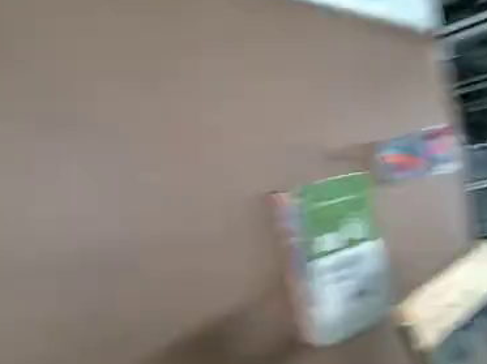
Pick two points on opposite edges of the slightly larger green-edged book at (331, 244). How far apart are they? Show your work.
Actual span ≈ 23.2 cm
Opposite edges: (318, 181), (351, 336)
Span in pixels = √((351 - 318)² + (336 - 181)²) = 158 px
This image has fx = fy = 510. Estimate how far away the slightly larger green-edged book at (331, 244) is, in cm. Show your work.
Distance from the camera = focal length × actual span / span in pixels = 510 × 23.2 / 158 = 74.9 cm
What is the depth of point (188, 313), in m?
0.606
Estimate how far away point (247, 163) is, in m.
0.688
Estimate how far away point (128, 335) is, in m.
0.552
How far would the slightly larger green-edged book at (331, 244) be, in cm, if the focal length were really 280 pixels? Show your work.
Distance from the camera = focal length × actual span / span in pixels = 280 × 23.2 / 158 = 41.1 cm
